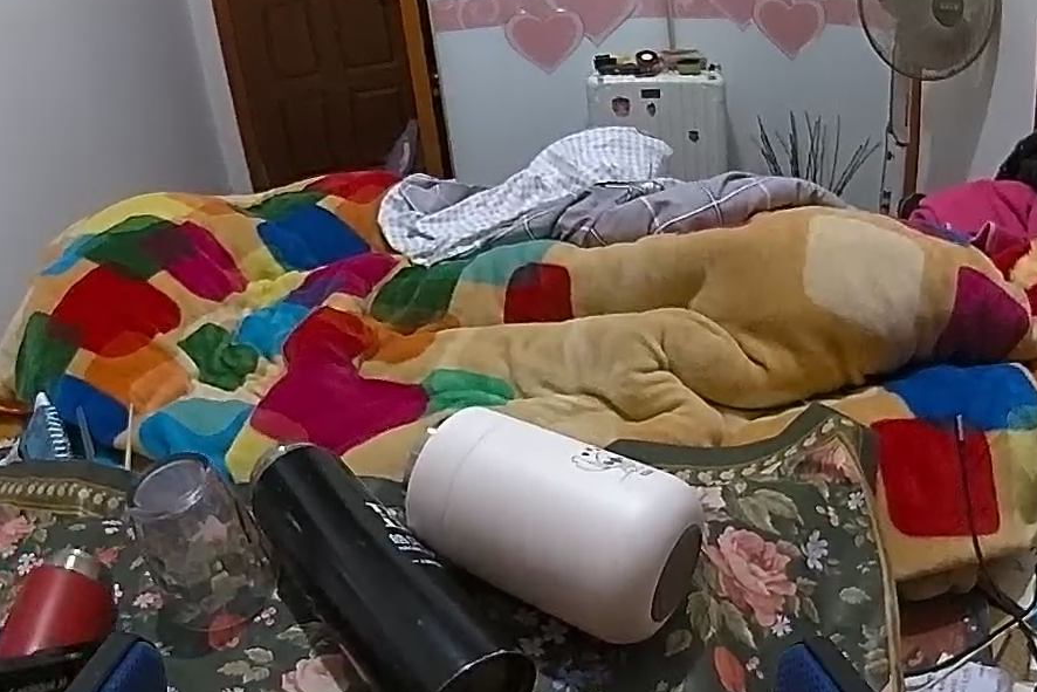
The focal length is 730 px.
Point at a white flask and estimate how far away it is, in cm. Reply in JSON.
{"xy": [579, 532], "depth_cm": 30.4}
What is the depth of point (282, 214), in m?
1.080
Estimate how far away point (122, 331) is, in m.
0.800
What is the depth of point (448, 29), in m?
1.885
